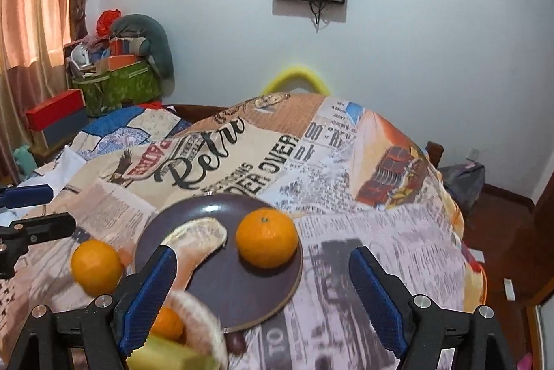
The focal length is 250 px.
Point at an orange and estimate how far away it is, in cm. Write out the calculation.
Position in the image: (267, 236)
Endpoints: (241, 221), (292, 255)
Span in the image = √((292 - 241)² + (255 - 221)²) = 61 px
Physical span ≈ 6.5 cm
Distance = focal length · physical span / span in the image = 250 · 6.5 / 61 = 26.6 cm
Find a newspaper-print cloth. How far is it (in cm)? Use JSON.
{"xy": [353, 182], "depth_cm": 41.9}
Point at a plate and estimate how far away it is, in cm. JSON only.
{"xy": [242, 295], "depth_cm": 24.4}
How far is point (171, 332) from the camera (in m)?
0.164
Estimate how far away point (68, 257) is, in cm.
24.4
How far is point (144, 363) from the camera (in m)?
0.131
